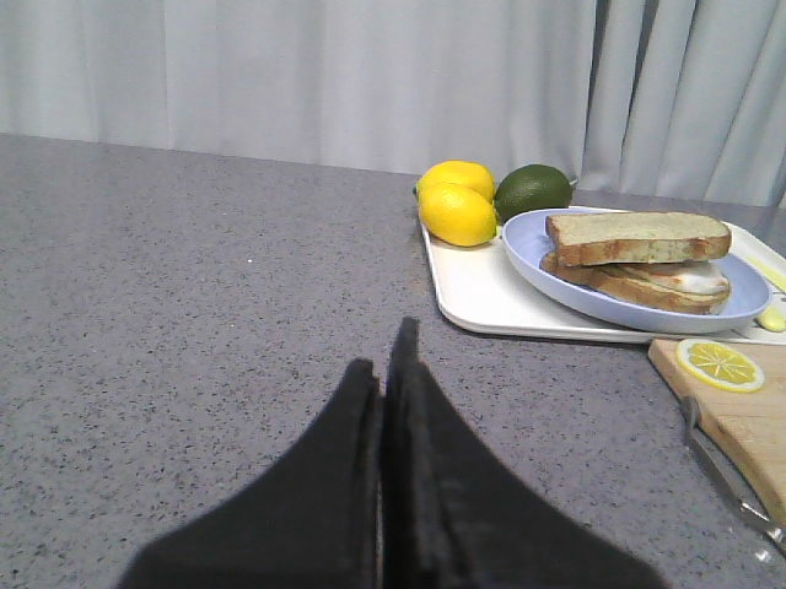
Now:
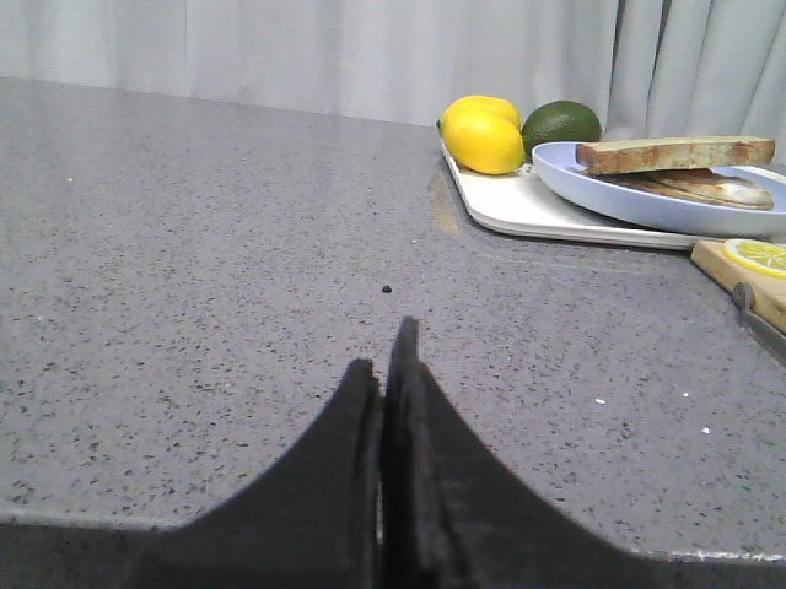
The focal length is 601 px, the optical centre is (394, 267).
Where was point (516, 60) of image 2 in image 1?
[493, 110]
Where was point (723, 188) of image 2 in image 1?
[681, 280]
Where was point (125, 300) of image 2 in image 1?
[109, 452]
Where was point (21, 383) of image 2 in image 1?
[17, 570]
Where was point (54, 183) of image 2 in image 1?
[39, 289]
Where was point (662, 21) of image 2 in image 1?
[636, 73]
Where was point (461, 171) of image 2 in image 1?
[435, 245]
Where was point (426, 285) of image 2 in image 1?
hidden
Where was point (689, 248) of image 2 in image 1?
[647, 344]
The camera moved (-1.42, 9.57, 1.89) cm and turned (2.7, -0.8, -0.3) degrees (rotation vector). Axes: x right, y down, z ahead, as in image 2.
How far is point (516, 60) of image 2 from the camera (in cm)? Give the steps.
In image 1: (493, 110)
Lens distortion: small
Without the rotation = (493, 110) rotated by (-2.7, 0.8, 0.3) degrees = (501, 140)
Shift in y = 140 - 60 = 80 px
Pixels from centre = 140 - 267 = -127 px
Depth = (focal length * move down - pixels from centre * move ahead) / shift = (601 * 9.57 - (-127) * 1.89) / 80 = (5751.57 - (-240.03)) / 80 = 5991.6 / 80 = 74.9 cm
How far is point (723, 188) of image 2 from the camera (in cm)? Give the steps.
In image 1: (681, 280)
Lens distortion: small
Without the rotation = (681, 280) rotated by (-2.7, 0.8, 0.3) degrees = (692, 310)
Shift in y = 310 - 188 = 122 px
Pixels from centre = 310 - 267 = 43 px
Depth = (focal length * move down - pixels from centre * move ahead) / shift = (601 * 9.57 - 43 * 1.89) / 122 = (5751.57 - 81.27) / 122 = 5670.3 / 122 = 46.5 cm
